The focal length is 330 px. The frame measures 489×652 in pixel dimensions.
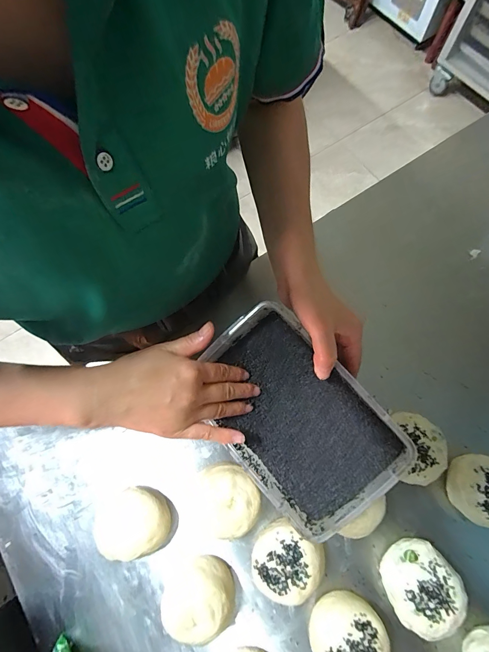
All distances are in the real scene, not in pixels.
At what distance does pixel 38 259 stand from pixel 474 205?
0.652 m

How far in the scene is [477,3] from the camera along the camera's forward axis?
5.238 ft

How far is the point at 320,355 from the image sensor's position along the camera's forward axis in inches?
12.15

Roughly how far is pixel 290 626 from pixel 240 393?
10.97 inches

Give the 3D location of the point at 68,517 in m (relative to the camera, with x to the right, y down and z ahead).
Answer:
(-0.219, 0.238, 0.411)

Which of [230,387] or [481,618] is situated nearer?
[230,387]

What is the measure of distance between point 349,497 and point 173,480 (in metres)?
0.222

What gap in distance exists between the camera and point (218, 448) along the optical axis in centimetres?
43.5

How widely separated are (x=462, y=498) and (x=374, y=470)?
15.0 cm

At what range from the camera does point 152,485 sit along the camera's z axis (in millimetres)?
418

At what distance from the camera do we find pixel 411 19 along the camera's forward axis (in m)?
2.003

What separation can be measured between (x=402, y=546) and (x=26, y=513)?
0.457m

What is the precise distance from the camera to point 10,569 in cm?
39.7

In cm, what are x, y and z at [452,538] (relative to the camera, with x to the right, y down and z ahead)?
(25.1, 25.7, 40.0)

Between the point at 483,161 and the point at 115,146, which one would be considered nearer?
the point at 115,146

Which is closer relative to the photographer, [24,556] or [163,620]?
[163,620]

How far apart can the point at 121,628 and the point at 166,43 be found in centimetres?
54.6

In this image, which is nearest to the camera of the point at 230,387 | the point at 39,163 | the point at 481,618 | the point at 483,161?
the point at 39,163

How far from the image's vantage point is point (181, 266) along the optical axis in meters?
0.316

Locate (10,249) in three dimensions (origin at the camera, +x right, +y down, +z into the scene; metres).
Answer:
(-0.136, -0.044, 0.192)

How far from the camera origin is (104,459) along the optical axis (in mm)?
431

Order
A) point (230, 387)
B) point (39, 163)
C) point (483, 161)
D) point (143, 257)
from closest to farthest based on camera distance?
point (39, 163)
point (143, 257)
point (230, 387)
point (483, 161)

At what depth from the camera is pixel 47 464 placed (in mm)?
433
